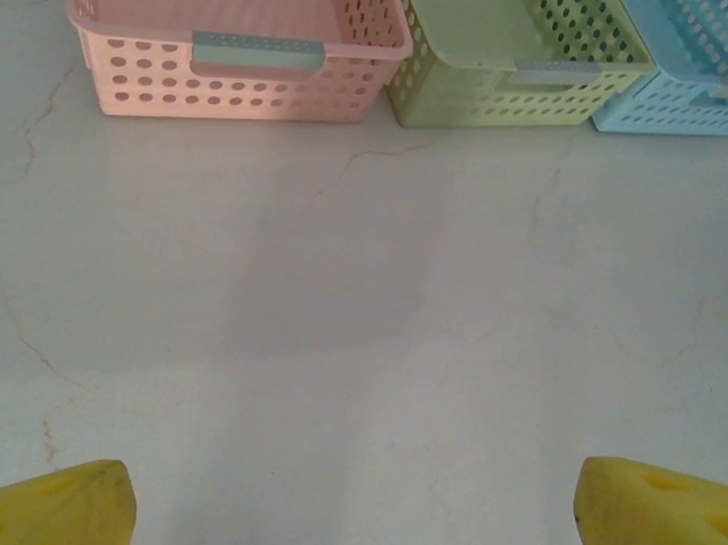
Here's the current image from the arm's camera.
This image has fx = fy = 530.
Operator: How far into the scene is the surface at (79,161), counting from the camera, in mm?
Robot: 338 mm
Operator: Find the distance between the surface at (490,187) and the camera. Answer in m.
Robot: 0.440 m
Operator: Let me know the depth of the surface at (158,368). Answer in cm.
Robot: 29.9 cm
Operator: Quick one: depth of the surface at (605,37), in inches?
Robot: 18.7 in
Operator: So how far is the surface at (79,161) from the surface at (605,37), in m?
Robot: 0.439 m
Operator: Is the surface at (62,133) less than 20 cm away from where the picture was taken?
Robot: no
